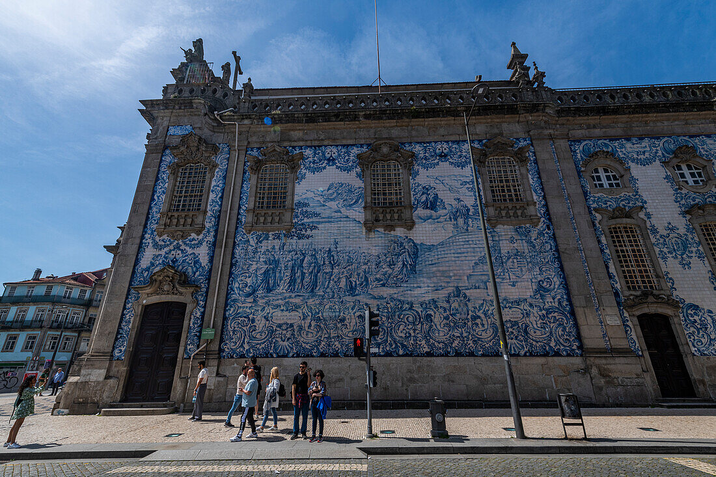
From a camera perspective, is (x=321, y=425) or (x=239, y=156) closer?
(x=321, y=425)

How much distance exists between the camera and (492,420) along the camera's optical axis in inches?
350

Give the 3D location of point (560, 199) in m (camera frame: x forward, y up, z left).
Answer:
(13.11, 1.52, -7.87)

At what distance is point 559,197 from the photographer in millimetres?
13148

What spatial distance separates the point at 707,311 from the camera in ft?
37.3

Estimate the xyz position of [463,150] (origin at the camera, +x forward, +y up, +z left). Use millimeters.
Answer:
(14242, 3716, -4473)

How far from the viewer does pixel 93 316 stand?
4062 cm

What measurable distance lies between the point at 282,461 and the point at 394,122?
12988 millimetres

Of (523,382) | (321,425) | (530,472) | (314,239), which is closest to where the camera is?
(530,472)

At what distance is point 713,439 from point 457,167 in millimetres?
10470

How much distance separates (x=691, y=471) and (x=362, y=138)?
1325cm

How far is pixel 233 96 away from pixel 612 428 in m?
18.3

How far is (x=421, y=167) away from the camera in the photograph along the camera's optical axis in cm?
1402

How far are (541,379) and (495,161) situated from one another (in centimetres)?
837

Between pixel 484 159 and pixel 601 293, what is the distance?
6495mm

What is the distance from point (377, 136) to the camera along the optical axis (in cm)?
1465

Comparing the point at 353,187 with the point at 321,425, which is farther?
the point at 353,187

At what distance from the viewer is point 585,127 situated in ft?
47.8

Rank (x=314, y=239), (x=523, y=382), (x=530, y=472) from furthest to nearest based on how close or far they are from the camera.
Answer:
(x=314, y=239), (x=523, y=382), (x=530, y=472)

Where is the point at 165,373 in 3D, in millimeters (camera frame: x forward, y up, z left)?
(11359, -4566, 6487)

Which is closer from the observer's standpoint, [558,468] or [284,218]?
[558,468]

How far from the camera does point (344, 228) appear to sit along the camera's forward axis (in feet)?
42.8

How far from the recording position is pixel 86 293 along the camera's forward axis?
40344mm
